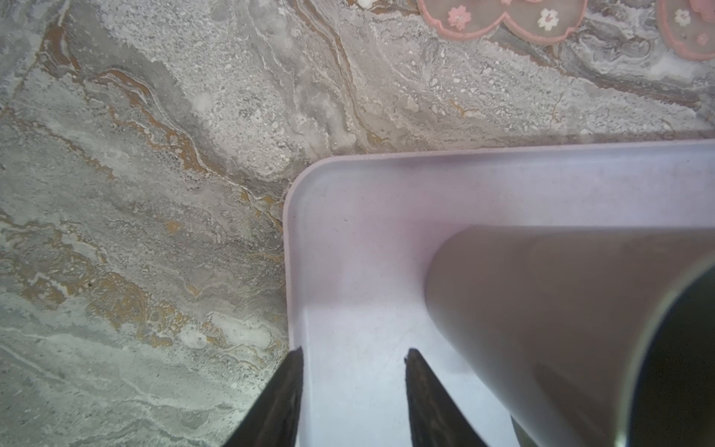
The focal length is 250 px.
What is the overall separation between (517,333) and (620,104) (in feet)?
0.656

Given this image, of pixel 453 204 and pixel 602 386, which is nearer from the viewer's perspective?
pixel 602 386

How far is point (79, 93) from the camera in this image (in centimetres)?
15.4

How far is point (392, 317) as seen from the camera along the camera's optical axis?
0.531ft

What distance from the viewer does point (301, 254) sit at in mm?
158

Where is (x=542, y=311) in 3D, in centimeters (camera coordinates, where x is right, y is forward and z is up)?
(5.6, 7.4, -2.5)

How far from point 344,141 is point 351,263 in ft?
0.242

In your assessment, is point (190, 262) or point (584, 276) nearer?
point (584, 276)

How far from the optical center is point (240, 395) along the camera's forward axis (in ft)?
0.519

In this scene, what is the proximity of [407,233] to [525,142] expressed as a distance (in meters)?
0.102

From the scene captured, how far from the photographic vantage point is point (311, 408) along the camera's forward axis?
15.7cm

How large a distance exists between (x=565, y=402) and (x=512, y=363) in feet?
0.066

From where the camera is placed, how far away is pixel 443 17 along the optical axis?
169mm

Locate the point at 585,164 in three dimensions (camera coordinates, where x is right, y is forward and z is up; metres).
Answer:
(0.158, 0.171, 0.035)

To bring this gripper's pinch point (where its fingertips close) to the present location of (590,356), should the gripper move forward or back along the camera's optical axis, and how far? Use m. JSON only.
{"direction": "back", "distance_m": 0.037}

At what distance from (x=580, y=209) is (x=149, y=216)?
0.282m

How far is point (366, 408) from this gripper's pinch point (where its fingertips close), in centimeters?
9.1

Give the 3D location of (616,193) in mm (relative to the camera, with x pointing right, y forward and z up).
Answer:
(181, 172, 16)

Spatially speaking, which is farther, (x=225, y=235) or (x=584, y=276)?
(x=225, y=235)

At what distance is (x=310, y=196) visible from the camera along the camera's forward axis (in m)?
0.158

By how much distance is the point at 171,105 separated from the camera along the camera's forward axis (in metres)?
0.158

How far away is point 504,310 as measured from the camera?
8.9 cm

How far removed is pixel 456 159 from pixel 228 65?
0.157 metres

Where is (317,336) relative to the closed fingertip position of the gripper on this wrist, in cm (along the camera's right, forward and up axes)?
(-2.3, 6.4, -1.9)

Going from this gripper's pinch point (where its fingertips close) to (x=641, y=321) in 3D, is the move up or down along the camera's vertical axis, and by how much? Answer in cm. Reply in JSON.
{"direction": "up", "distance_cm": 3.1}
